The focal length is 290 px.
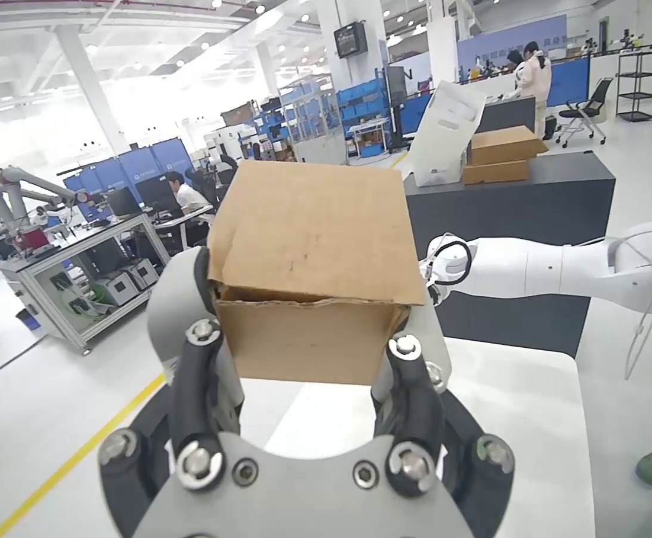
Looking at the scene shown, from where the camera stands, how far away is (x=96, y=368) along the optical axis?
2188mm

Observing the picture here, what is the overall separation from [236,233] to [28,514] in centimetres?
227.6

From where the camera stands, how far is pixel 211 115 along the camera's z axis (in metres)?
7.127

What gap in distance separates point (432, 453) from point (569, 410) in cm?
70.0

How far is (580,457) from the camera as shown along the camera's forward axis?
471 millimetres

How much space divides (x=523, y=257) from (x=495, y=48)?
7.913 m

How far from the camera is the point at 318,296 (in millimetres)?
93

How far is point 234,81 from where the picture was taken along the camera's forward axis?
7556 mm

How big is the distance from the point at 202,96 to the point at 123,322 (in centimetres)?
671.8

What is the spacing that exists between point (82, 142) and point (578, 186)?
8.219m

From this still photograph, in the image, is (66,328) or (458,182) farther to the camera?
(66,328)

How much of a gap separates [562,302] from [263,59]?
8.824m

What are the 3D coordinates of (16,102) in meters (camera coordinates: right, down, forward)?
(-6.292, -3.424, 4.894)

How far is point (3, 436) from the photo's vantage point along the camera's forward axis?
1699mm

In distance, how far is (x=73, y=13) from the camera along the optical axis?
15.502 ft

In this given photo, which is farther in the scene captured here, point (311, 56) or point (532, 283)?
point (311, 56)

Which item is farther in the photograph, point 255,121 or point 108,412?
point 255,121

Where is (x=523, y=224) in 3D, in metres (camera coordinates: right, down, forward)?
(0.720, -0.161, 1.064)

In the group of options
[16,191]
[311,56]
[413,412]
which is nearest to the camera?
[413,412]

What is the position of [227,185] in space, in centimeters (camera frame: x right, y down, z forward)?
(-165.9, -140.1, 466.6)

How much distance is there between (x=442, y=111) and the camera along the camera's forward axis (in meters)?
1.110

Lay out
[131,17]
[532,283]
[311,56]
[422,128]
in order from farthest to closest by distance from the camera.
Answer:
[311,56], [131,17], [422,128], [532,283]

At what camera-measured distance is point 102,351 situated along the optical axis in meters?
2.402
